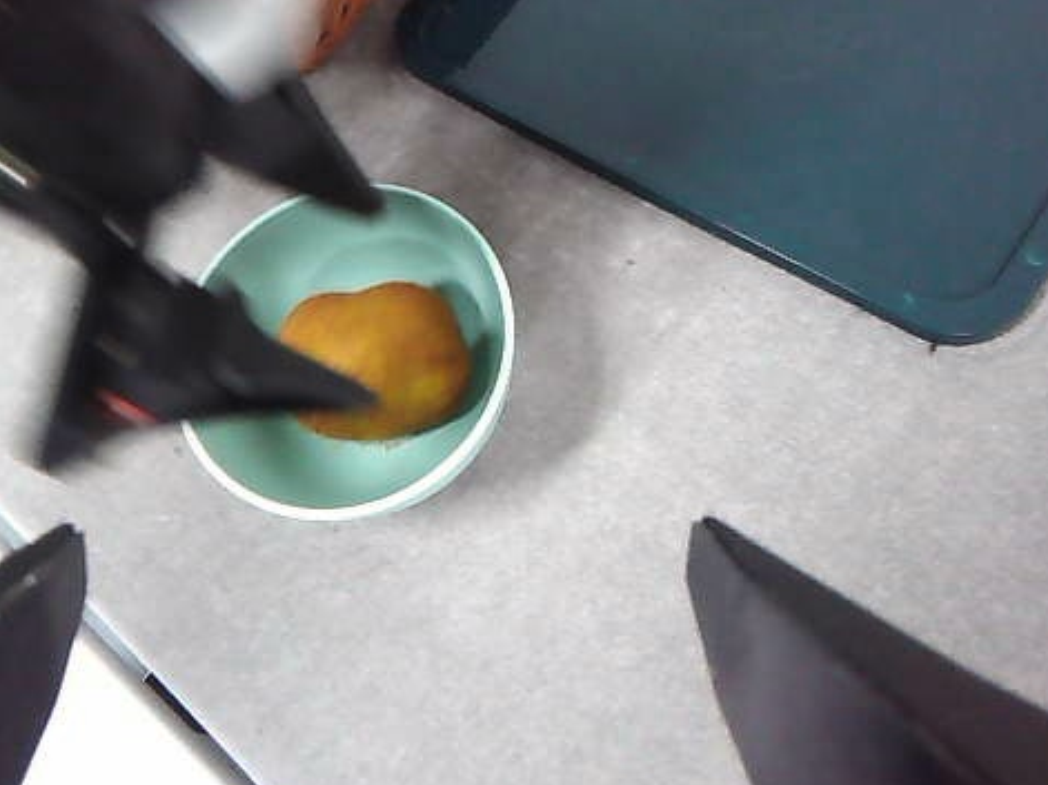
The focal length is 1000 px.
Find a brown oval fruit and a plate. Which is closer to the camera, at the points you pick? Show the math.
Brown oval fruit: pixel (374, 359), depth: about 33.4 cm
Plate: pixel (773, 50), depth: about 39.1 cm
Comparison: 33.4 < 39.1
Closer to the camera: brown oval fruit
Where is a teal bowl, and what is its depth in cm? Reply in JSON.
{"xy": [241, 463], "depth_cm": 34.3}
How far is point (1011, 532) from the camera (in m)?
0.308
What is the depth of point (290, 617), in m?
0.359
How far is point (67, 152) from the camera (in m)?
0.204
